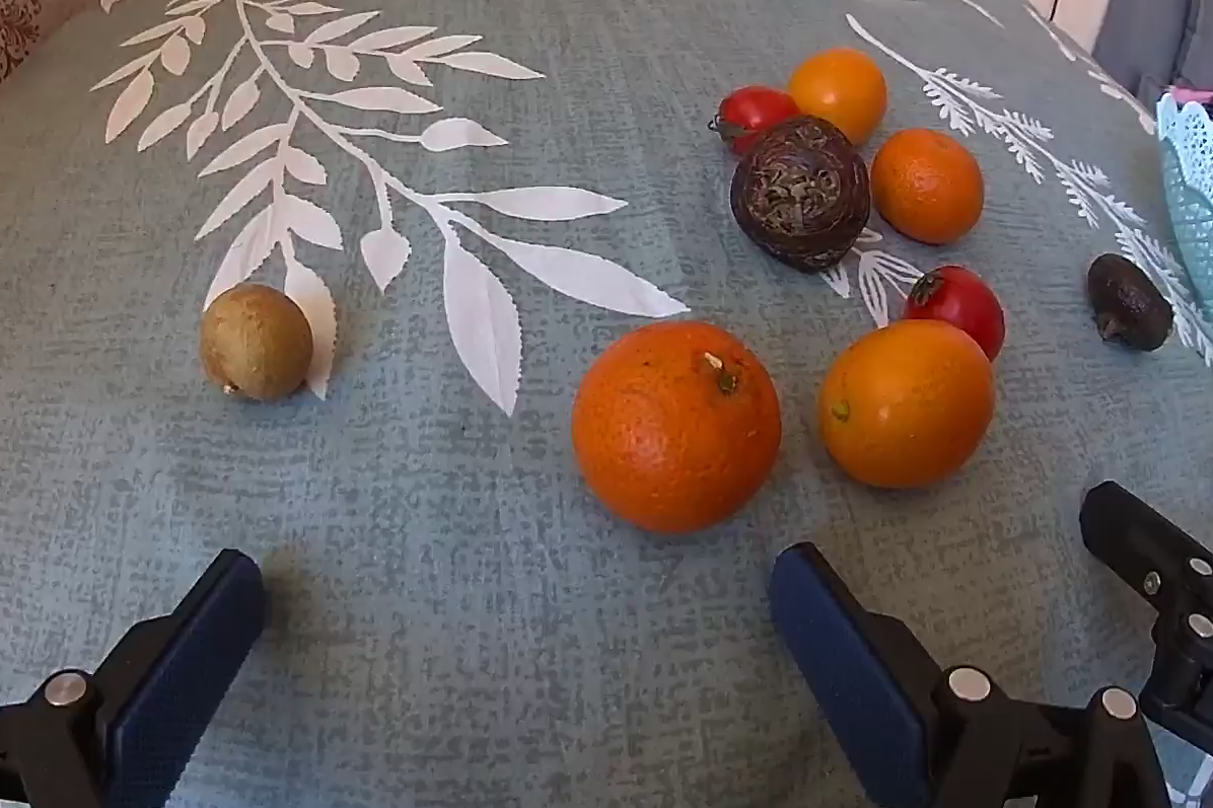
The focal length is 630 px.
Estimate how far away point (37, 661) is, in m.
0.09
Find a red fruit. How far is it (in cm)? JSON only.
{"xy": [953, 296], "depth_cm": 12.6}
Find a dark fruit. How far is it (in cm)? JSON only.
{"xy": [801, 195], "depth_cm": 14.2}
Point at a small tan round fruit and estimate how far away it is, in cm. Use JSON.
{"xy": [255, 333], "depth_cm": 12.0}
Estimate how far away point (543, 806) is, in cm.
8.6
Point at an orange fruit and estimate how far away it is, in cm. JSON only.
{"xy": [676, 415], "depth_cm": 9.8}
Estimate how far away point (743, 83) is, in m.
0.22
